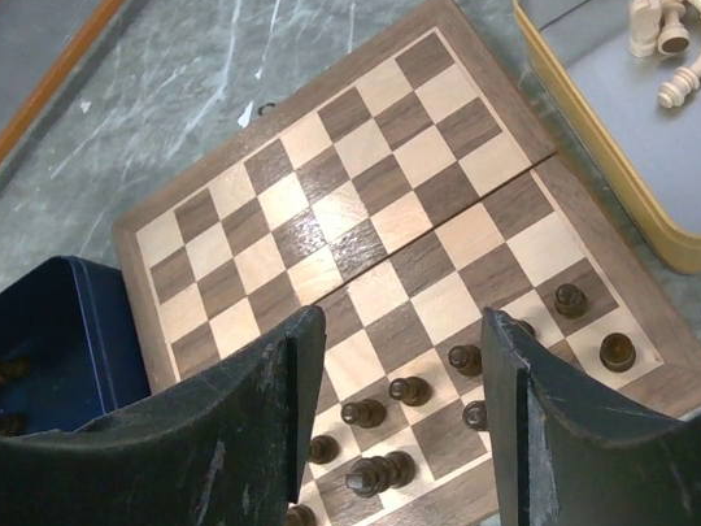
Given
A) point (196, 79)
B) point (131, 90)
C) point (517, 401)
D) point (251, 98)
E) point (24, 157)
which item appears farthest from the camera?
point (24, 157)

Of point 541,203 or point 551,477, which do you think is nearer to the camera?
point 551,477

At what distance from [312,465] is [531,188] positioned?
192 mm

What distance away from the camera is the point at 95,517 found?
5.6cm

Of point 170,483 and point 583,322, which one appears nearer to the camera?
point 170,483

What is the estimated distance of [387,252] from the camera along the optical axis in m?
0.33

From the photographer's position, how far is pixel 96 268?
405 mm

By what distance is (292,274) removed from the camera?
1.150 feet

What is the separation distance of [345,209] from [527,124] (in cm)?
11.8

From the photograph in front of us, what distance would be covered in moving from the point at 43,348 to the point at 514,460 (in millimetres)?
455

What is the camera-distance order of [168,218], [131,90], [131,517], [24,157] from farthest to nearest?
[24,157] → [131,90] → [168,218] → [131,517]

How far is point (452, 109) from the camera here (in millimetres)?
330

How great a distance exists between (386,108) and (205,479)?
1.009 ft

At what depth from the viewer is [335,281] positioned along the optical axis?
0.34 meters

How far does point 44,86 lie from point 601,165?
46.5cm

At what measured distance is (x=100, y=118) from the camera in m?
0.51

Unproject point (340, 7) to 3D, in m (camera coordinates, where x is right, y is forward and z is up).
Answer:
(-0.007, 0.426, 0.194)

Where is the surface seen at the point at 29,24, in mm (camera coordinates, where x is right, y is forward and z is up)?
(-314, 591, 236)

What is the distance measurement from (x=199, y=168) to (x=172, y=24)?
17.7 centimetres

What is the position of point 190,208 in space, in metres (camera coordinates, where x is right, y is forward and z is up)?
(-0.108, 0.403, 0.038)

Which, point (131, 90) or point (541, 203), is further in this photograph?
point (131, 90)

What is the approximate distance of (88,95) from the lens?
52.8 centimetres

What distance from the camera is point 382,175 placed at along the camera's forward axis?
0.34 meters
